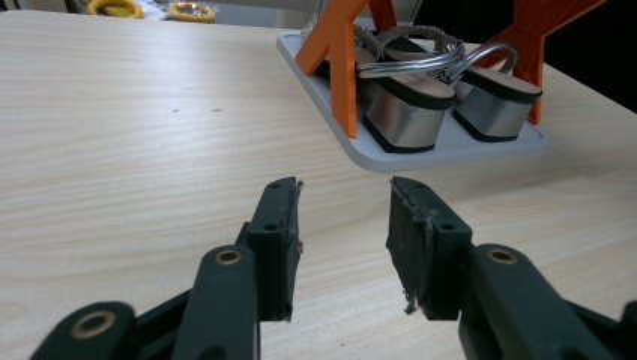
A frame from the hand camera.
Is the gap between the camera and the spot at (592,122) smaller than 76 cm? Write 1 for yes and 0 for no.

1

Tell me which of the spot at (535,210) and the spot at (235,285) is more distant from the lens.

I think the spot at (535,210).

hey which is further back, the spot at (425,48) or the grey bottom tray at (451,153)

The spot at (425,48) lies farther out.

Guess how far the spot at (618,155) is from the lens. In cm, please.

Roughly 38.0 cm.

